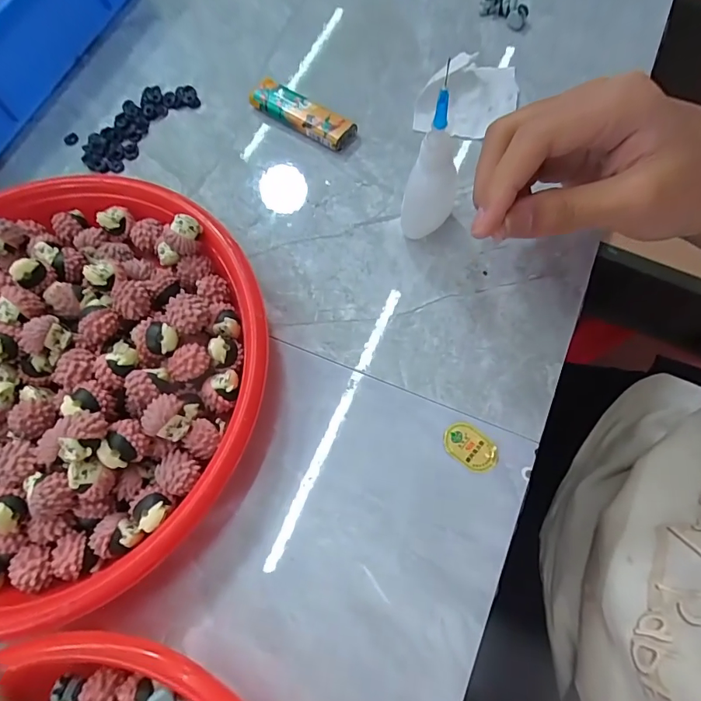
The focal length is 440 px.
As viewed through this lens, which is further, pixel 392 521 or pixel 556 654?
pixel 556 654

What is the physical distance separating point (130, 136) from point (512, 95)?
0.262 meters

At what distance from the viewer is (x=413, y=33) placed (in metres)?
0.320

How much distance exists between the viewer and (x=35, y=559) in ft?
0.649

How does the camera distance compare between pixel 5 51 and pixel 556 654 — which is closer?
pixel 556 654

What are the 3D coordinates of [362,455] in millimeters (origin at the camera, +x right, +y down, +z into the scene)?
(6, 53, 221)

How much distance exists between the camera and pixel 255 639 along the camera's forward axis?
0.642 feet

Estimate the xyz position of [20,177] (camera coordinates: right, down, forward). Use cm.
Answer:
(-22.8, -11.9, 30.5)

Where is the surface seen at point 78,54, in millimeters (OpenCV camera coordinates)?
(-208, -227, 337)

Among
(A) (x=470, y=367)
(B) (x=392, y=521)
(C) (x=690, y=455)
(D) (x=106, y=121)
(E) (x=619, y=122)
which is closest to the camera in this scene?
(E) (x=619, y=122)

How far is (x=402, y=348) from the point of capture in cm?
24.0

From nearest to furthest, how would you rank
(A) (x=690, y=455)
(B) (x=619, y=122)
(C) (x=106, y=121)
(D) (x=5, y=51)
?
(B) (x=619, y=122) → (A) (x=690, y=455) → (C) (x=106, y=121) → (D) (x=5, y=51)

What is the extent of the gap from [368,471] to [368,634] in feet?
0.229

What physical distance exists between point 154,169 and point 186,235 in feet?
0.321

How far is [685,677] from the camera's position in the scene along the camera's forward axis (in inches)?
7.49

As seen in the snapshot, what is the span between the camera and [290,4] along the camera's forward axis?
0.336 metres

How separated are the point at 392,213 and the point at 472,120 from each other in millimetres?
90

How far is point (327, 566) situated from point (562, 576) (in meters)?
0.199

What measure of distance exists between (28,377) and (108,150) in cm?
16.7

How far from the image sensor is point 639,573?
0.814ft

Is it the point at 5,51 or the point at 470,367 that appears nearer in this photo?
the point at 470,367

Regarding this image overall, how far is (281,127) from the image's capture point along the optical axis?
297mm

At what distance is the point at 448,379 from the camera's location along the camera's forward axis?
0.233 meters
